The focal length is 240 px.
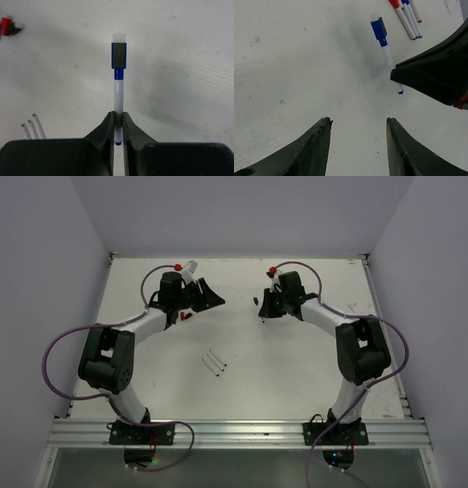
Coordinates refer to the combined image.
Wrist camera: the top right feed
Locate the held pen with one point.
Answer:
(388, 57)

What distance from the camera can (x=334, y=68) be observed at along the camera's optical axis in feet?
1.032

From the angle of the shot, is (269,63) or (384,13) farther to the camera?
(384,13)

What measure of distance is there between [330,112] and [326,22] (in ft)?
0.373

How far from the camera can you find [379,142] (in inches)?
14.39

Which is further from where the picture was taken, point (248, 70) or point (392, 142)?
point (248, 70)

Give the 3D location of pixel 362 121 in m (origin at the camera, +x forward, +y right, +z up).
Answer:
(0.344, 0.017, -0.047)

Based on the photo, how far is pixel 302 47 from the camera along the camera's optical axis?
28.4cm

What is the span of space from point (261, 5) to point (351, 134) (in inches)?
7.45

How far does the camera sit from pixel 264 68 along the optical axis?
251 mm

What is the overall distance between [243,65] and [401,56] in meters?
0.266

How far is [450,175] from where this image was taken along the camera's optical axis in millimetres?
66

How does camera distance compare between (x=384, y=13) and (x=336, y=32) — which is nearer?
(x=336, y=32)

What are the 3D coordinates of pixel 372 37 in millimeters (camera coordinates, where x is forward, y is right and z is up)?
(369, 33, 78)

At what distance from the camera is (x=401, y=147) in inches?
3.73

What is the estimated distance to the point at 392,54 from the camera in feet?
1.322

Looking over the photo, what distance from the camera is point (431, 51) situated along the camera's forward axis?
0.877 ft
